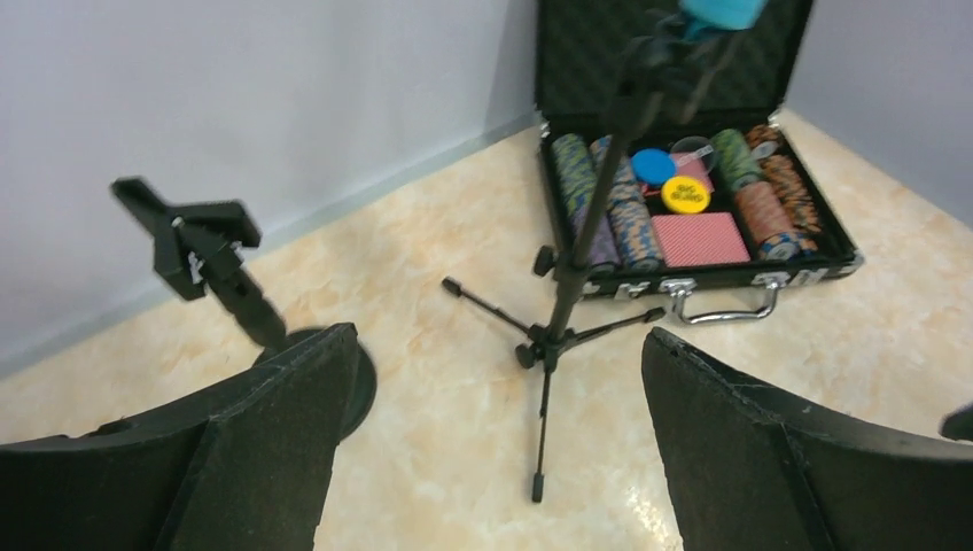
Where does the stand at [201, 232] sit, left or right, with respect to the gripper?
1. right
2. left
2.
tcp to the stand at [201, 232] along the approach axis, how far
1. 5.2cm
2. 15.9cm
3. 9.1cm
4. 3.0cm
3.
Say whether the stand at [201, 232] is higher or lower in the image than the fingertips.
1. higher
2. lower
1.
